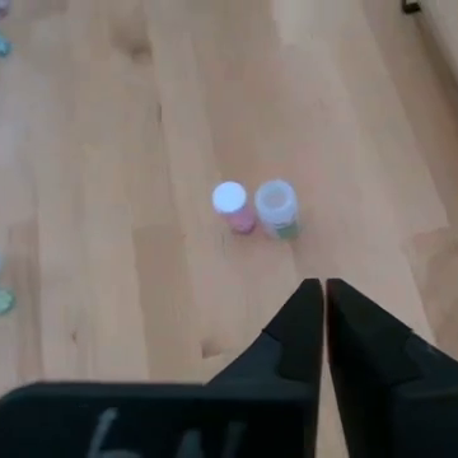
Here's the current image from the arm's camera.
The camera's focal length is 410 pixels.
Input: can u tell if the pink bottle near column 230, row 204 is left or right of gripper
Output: I'm going with left.
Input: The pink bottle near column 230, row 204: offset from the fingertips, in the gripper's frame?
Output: Go 5.2 cm left, 4.1 cm down and 21.4 cm forward.
